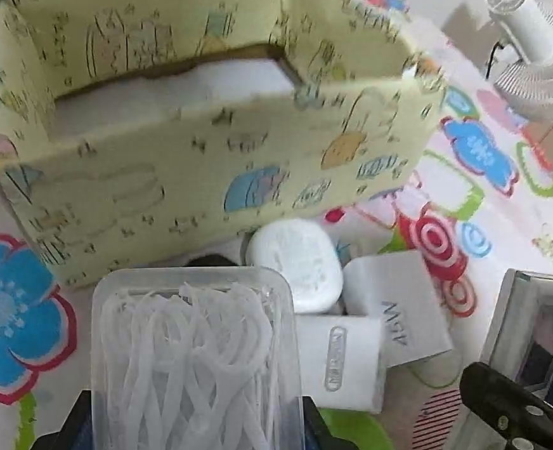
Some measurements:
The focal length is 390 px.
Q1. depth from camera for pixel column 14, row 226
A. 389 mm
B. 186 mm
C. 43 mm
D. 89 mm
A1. B

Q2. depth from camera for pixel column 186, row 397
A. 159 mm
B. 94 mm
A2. B

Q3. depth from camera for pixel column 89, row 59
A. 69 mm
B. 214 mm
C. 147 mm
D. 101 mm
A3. B

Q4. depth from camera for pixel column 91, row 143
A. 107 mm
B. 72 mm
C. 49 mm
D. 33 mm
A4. A

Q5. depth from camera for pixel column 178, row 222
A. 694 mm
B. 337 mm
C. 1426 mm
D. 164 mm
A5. D

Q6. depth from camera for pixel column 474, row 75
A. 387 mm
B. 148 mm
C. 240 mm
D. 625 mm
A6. A

